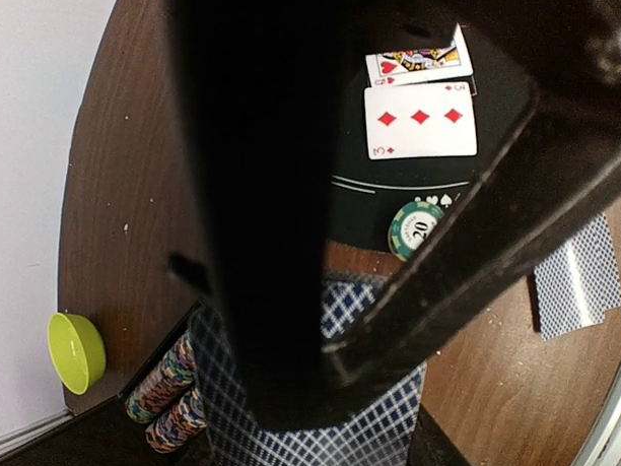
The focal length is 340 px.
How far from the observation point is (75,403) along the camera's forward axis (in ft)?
1.489

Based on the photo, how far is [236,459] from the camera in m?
0.068

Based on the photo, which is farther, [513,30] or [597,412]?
[597,412]

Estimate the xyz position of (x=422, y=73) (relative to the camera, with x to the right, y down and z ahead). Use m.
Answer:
(0.089, -0.129, 0.245)

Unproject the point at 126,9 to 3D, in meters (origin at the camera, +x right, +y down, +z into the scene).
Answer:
(-0.279, -0.337, 0.389)

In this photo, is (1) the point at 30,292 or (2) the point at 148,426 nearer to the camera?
(2) the point at 148,426

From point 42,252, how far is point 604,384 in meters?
0.711

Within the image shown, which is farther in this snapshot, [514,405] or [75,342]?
[75,342]

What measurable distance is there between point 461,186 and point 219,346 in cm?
22.7

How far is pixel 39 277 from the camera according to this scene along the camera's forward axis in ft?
1.378

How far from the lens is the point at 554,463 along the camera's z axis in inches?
8.01

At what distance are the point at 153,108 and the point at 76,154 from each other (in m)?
0.176

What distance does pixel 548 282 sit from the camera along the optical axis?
0.683 feet

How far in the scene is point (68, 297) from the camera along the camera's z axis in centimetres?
42.7

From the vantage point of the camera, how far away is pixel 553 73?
28 millimetres

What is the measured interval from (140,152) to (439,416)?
412mm

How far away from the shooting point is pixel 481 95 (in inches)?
9.10

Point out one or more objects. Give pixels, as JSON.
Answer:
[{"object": "green bowl", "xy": [76, 350]}]
